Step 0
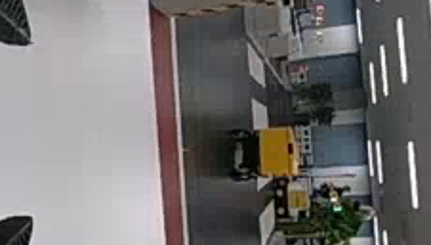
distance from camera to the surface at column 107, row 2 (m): 0.5
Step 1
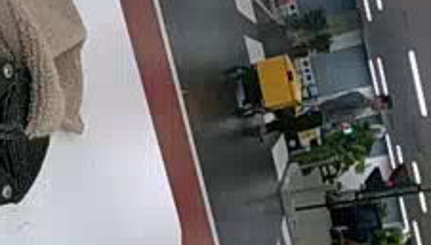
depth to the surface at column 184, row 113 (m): 3.2
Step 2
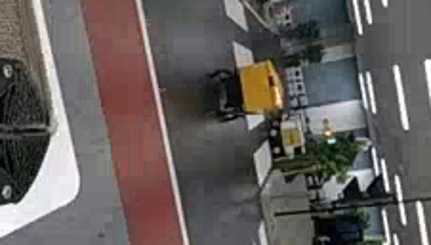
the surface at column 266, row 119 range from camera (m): 8.8
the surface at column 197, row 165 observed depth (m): 3.9
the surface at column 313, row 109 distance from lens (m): 15.3
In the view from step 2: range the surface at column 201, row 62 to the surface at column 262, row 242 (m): 3.0
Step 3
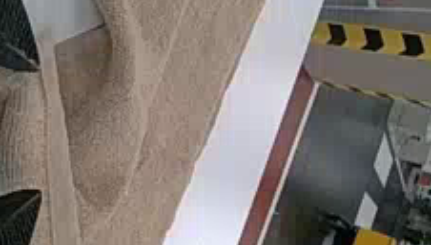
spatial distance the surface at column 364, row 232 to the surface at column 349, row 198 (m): 1.1
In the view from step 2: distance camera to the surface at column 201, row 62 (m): 4.7
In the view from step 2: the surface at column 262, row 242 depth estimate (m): 6.2
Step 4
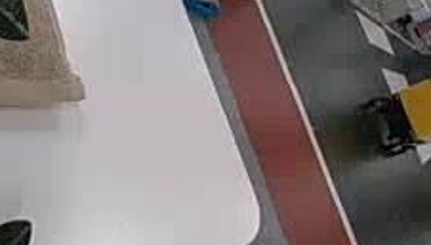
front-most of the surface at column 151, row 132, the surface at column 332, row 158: surface at column 151, row 132
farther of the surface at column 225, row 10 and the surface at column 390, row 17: surface at column 390, row 17
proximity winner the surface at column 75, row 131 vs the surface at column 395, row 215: surface at column 75, row 131
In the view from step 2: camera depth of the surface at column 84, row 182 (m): 2.0
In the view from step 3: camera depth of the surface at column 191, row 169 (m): 0.4
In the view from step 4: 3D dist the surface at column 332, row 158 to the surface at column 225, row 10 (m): 1.4
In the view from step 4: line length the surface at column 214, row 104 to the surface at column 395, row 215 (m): 4.0
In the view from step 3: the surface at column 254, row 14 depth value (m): 0.4
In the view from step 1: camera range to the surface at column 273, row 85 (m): 4.7
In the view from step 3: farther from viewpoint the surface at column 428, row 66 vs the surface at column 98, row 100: surface at column 428, row 66
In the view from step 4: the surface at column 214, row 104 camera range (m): 0.4
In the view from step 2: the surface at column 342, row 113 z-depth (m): 15.2
